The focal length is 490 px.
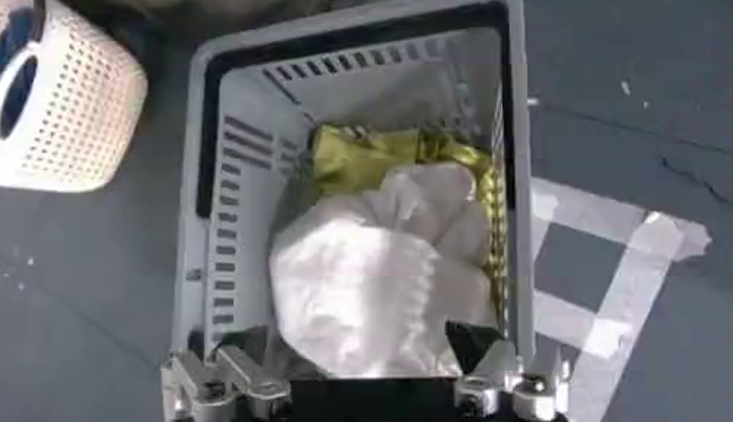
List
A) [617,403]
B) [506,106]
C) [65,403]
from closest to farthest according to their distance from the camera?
[506,106] → [617,403] → [65,403]

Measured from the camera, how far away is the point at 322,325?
0.472 metres

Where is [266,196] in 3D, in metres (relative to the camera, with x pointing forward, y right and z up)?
(0.509, -0.106, 0.015)

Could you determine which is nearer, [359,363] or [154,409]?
[359,363]

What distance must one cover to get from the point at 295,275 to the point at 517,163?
24.1 centimetres

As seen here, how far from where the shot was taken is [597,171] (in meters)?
0.525

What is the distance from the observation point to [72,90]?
56.6 cm

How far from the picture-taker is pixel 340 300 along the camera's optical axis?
18.60 inches

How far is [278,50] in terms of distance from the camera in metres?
0.422

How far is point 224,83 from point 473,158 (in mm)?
260

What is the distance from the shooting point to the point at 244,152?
1.570 feet

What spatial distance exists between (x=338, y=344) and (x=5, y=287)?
0.649 metres

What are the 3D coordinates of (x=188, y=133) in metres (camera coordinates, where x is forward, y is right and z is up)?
(0.432, -0.161, 0.070)

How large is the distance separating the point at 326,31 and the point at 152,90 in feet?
1.397

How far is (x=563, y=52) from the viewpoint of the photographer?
55.7 cm

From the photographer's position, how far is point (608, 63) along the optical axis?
21.21 inches

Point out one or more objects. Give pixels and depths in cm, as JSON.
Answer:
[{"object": "white perforated basket", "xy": [3, 81], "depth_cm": 48.5}, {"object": "grey basket", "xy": [354, 28], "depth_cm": 39.9}]

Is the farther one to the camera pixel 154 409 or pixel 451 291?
pixel 154 409
